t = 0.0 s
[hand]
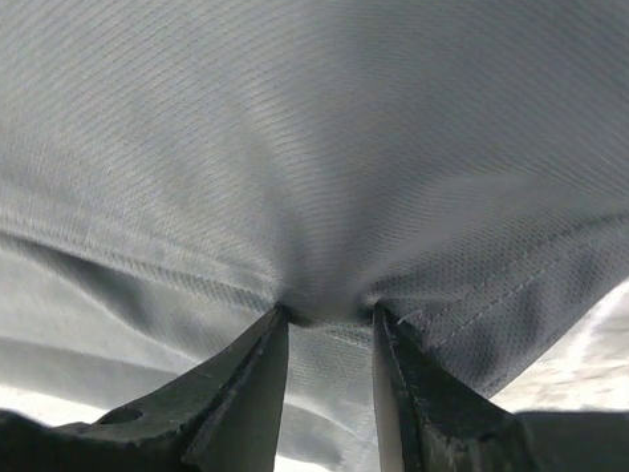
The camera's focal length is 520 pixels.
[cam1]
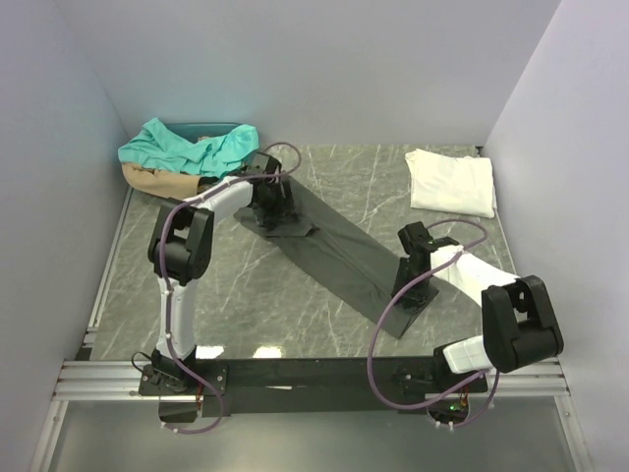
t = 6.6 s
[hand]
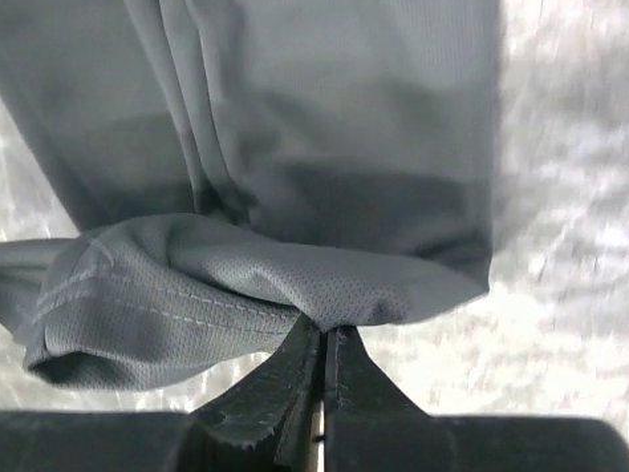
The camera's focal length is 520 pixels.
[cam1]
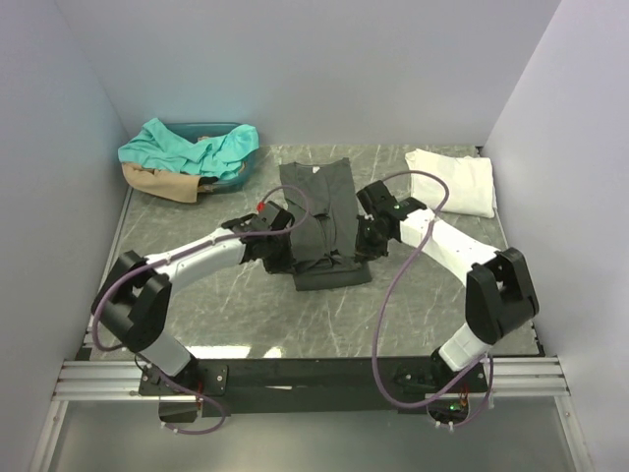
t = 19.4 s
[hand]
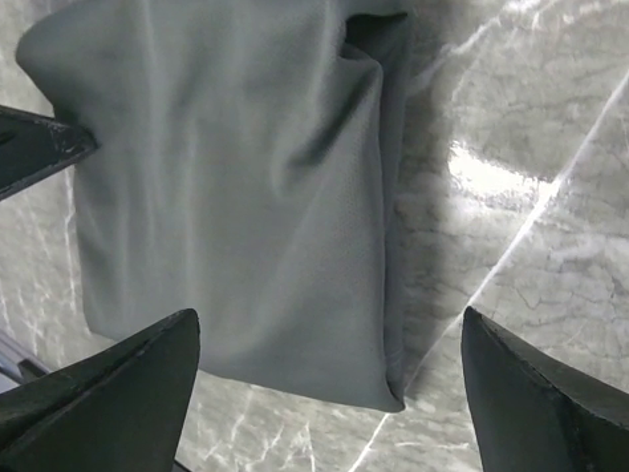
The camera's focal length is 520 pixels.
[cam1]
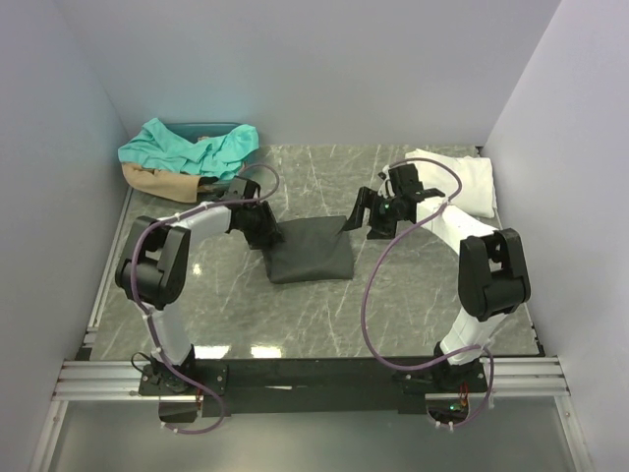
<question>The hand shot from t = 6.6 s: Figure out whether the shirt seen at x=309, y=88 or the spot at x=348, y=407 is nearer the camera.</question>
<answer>spot at x=348, y=407</answer>
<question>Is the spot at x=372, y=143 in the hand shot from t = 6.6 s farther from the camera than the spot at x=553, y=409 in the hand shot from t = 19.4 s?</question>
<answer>Yep</answer>
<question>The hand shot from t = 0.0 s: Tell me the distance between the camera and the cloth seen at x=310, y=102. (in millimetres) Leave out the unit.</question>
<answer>106</answer>
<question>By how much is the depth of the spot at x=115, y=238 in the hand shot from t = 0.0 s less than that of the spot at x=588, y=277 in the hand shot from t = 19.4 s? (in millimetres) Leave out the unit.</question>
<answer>35</answer>
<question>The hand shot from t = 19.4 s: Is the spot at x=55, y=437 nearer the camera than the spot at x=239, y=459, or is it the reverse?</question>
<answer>spot at x=55, y=437</answer>
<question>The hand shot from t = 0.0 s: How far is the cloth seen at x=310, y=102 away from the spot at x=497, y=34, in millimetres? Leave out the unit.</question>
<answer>37</answer>
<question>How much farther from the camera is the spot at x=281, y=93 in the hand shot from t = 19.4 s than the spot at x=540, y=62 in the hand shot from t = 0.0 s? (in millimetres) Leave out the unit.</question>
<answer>93</answer>
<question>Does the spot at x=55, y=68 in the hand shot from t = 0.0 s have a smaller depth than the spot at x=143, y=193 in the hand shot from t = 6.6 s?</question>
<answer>Yep</answer>
